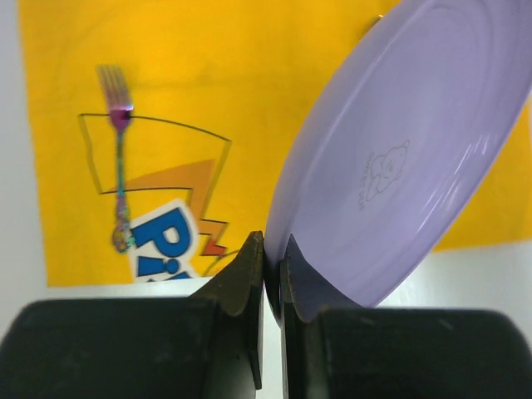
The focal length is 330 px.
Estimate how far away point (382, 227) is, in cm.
21.4
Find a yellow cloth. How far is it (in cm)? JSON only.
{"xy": [237, 70], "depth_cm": 35.4}
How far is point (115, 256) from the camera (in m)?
0.365
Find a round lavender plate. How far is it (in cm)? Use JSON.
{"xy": [405, 130], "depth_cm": 16.8}
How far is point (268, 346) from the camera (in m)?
0.095
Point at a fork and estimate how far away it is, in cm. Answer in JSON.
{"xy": [113, 83], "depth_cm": 35.8}
